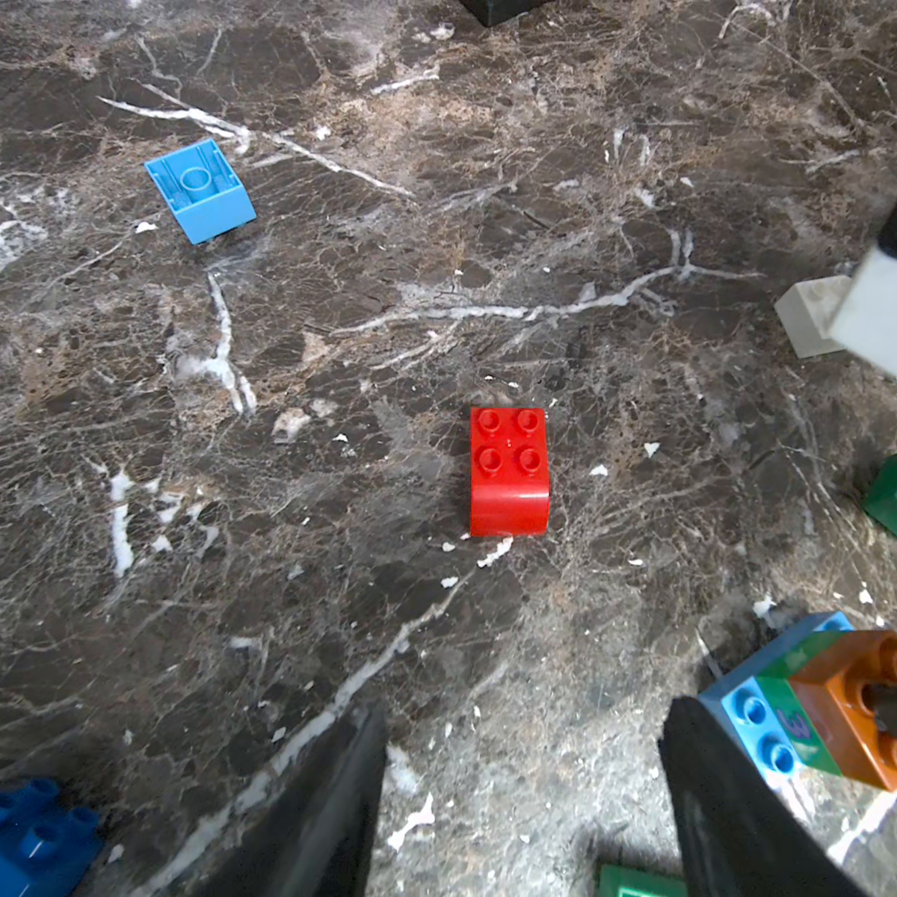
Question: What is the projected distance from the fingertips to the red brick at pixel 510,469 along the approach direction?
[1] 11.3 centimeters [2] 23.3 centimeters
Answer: [1] 11.3 centimeters

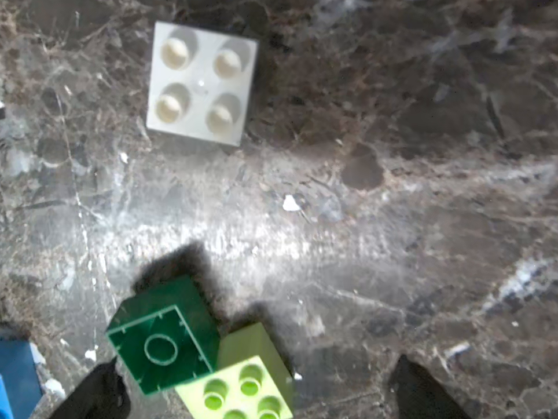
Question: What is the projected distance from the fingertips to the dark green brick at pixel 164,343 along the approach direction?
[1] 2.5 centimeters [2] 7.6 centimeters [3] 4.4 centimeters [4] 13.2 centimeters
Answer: [3] 4.4 centimeters

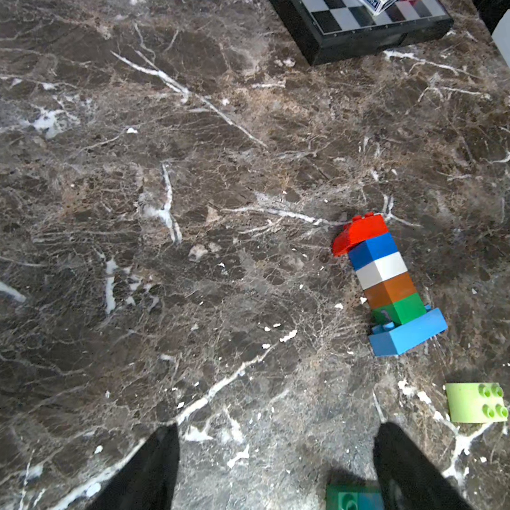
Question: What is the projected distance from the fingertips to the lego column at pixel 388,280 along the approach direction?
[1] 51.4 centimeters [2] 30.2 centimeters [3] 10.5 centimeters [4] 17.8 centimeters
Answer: [4] 17.8 centimeters

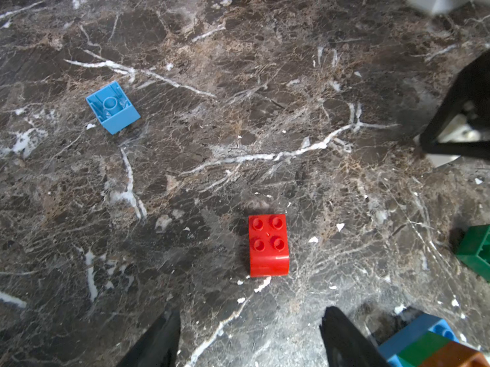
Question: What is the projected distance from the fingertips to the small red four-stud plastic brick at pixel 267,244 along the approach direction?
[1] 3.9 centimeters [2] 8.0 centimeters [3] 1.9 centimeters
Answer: [2] 8.0 centimeters

